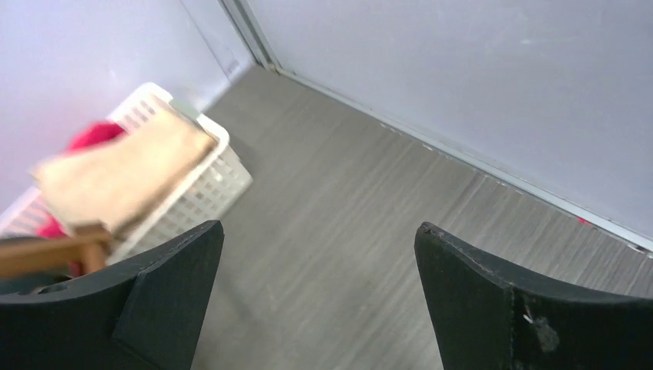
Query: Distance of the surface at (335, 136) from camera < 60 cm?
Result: Yes.
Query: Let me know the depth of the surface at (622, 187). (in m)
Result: Approx. 0.275 m.
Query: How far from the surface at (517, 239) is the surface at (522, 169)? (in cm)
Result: Approx. 8.1 cm.
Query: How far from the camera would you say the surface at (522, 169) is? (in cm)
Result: Approx. 34.2 cm.
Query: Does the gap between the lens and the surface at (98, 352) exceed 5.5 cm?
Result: Yes.
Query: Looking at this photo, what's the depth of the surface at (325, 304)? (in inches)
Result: Approx. 13.1 in.
